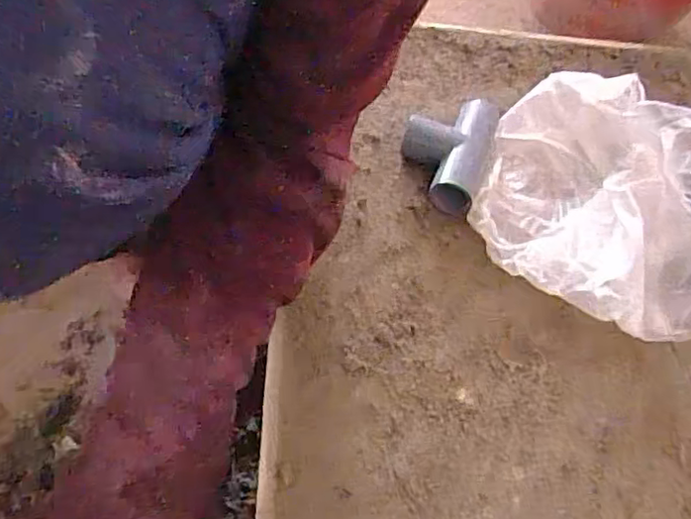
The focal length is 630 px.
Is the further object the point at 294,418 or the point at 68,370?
the point at 68,370

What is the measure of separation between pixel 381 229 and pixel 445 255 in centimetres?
4.4

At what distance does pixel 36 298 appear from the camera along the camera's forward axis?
444 millimetres

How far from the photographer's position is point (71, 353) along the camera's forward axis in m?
0.430

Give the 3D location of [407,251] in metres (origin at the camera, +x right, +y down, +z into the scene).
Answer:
(0.039, -0.006, 0.393)

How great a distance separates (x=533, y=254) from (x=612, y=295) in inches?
1.97

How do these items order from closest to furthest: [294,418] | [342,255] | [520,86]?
[294,418] → [342,255] → [520,86]

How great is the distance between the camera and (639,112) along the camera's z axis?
0.396 meters

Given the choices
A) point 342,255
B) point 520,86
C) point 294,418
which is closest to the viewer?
point 294,418

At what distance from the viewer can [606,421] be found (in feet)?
1.146

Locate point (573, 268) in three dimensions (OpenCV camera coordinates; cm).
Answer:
(13.2, 0.5, 36.4)

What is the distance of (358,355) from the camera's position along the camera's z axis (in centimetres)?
35.4

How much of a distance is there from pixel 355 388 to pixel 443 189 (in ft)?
0.463

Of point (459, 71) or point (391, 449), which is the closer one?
point (391, 449)

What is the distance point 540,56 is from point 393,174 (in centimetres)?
18.2

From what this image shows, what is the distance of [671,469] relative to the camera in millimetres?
340

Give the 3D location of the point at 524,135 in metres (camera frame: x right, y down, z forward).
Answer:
(0.125, -0.088, 0.433)

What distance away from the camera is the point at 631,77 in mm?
424

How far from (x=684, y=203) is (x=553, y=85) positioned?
12.2cm

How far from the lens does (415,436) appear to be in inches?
13.22

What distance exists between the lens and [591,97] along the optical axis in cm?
41.4

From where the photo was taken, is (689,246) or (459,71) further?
(459,71)

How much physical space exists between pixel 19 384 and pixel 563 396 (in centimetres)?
33.7
